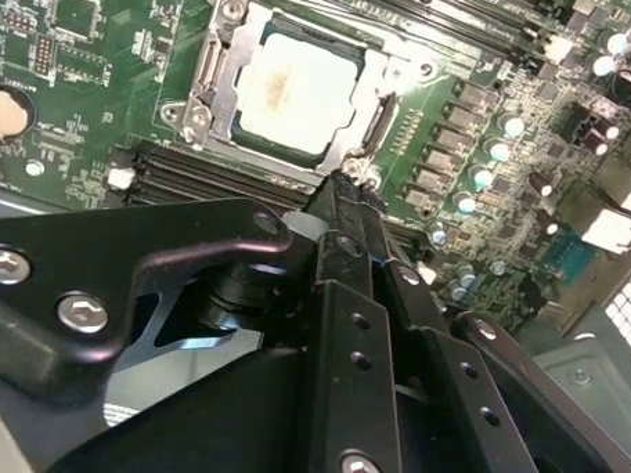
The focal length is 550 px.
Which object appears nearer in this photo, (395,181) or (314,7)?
(314,7)

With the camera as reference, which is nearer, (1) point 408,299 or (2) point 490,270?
(1) point 408,299

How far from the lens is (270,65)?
0.714 feet

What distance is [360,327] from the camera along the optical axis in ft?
0.307

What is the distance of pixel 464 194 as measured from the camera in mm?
257

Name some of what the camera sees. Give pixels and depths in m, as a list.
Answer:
- cpu cover (219, 54): 0.217 m

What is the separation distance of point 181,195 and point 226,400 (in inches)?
7.54

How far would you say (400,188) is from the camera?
0.257m

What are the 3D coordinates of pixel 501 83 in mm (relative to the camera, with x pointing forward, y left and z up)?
(233, -79, 65)

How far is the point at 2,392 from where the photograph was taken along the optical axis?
0.066m

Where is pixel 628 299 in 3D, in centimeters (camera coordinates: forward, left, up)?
(24.2, -13.8, -2.8)

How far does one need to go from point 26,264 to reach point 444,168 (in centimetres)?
20.6

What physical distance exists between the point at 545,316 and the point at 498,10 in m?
0.144

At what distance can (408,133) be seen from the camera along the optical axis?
0.796ft

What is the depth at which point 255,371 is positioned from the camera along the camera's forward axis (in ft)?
0.264

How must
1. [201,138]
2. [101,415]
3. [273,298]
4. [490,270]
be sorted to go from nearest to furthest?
[101,415]
[273,298]
[201,138]
[490,270]

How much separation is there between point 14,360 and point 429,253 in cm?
21.6

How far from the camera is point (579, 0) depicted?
20.5 centimetres
